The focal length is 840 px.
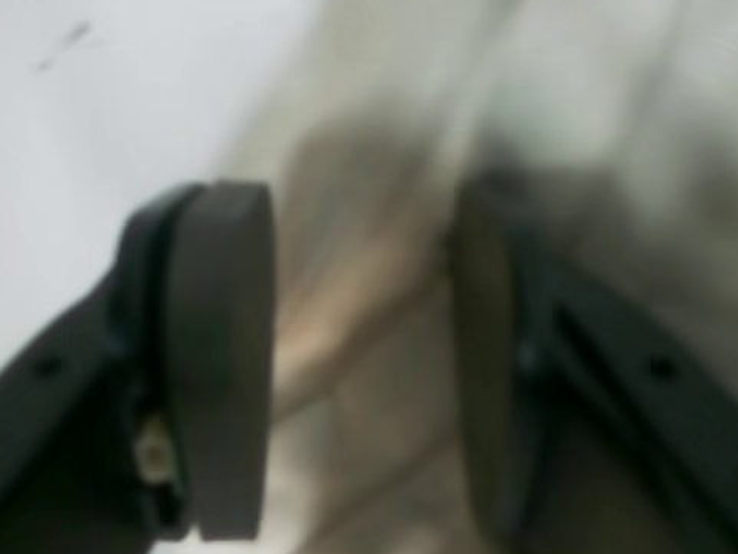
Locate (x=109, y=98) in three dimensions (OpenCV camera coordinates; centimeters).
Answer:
(-7.7, -5.3, 25.0)

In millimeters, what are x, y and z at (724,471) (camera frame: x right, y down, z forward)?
(28, 15, 67)

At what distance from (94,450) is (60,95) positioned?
204 millimetres

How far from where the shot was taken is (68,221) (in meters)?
0.245

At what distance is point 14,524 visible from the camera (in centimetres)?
6.6

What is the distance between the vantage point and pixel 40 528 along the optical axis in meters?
0.070

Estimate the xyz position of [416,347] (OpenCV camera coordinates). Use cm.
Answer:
(0.9, 1.4, 16.4)

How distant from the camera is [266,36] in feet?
0.752

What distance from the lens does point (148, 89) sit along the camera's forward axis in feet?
0.799

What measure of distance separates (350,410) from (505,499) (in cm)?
7.8

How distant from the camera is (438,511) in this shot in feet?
0.556

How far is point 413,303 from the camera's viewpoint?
16.2 centimetres

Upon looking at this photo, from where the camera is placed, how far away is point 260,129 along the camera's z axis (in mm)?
217

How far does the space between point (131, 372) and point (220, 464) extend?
0.017 meters

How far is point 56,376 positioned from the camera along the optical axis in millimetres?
82
